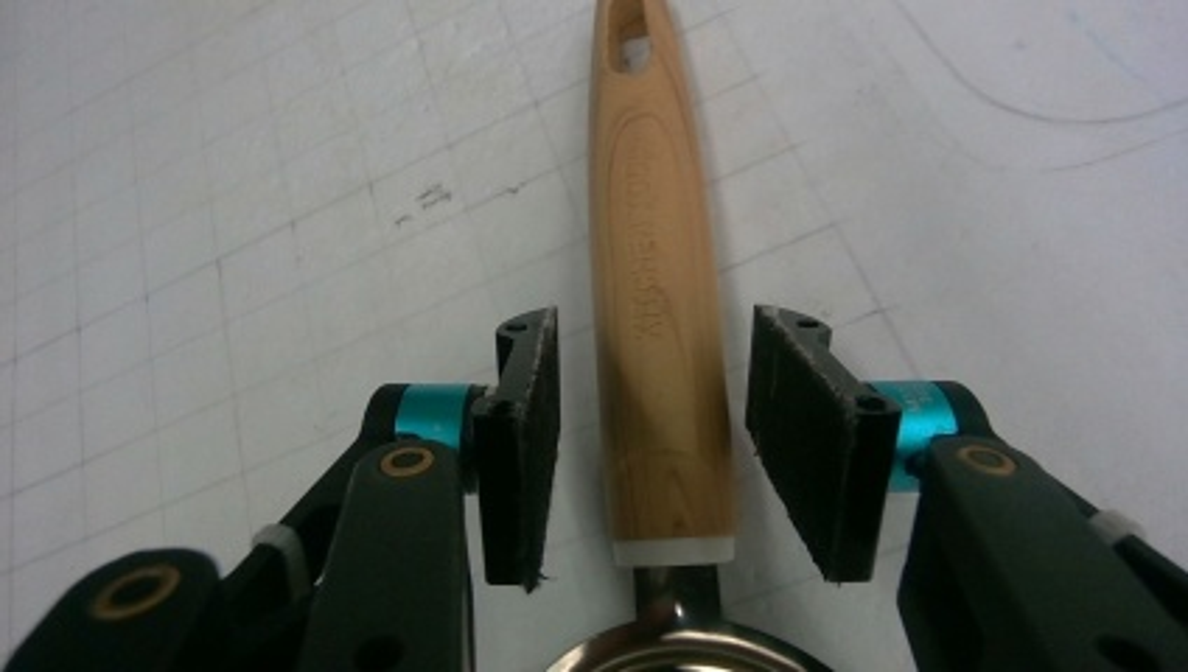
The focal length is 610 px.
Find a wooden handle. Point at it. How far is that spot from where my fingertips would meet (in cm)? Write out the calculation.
Where the fingertips would meet: pixel (642, 369), depth ≈ 11.2 cm
Wooden handle: pixel (662, 385), depth ≈ 8.6 cm
Ahead = object depth - fingertip depth = 8.6 - 11.2 = -2.6 cm
Right of the fingertips ≈ 0.1 cm
Down from the fingertips ≈ 0.1 cm
Distance = √(ahead² + right² + down²) = √((-2.6)² + 0.1² + 0.1²) = 2.6 cm
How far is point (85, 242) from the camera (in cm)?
17.7
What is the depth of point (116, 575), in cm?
5.2
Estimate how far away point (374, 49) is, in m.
0.166
